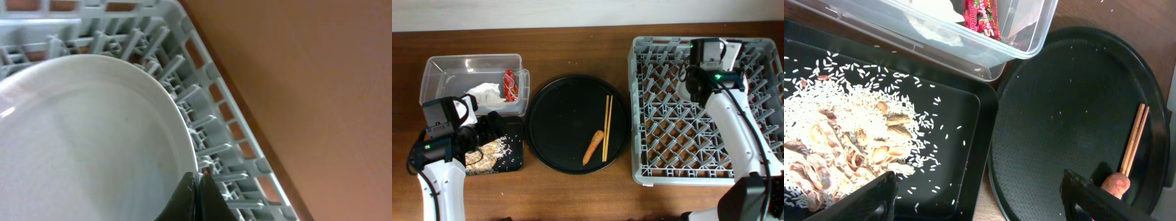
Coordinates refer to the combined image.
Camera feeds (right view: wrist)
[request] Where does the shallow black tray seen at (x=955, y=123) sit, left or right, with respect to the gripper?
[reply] left
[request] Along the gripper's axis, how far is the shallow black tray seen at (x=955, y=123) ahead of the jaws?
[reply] 15.2 cm
